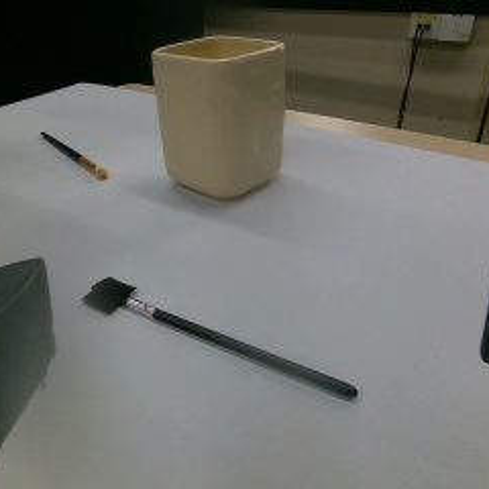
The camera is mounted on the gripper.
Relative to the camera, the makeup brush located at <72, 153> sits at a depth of 45.0 cm.
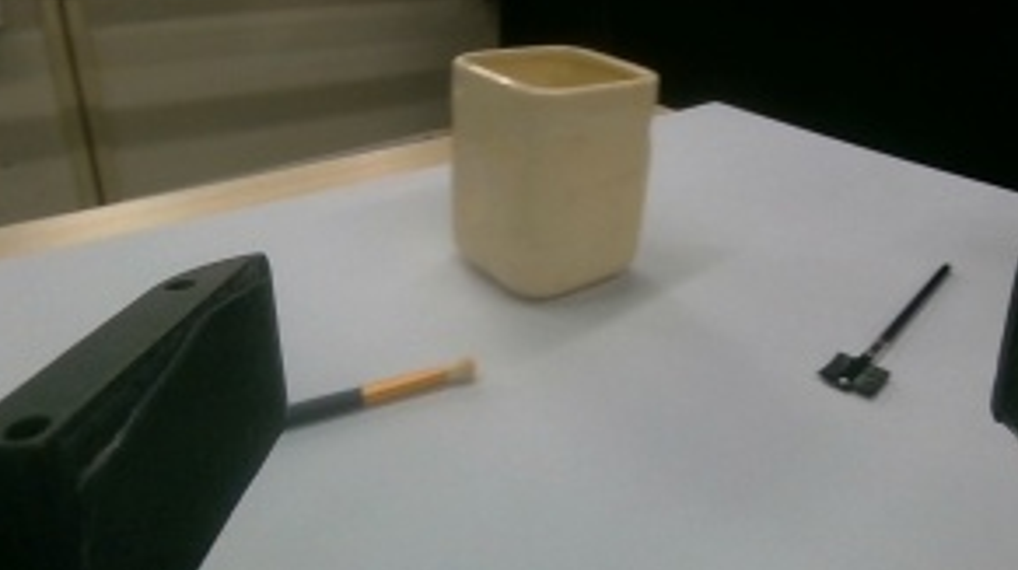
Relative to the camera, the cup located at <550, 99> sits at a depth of 33.3 cm.
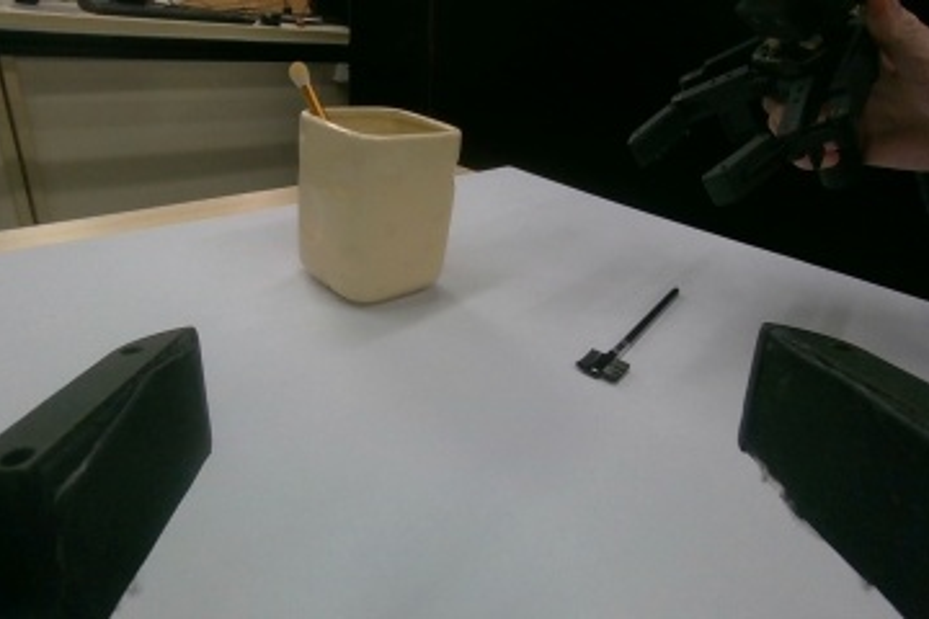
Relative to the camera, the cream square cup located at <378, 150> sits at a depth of 31.1 cm.
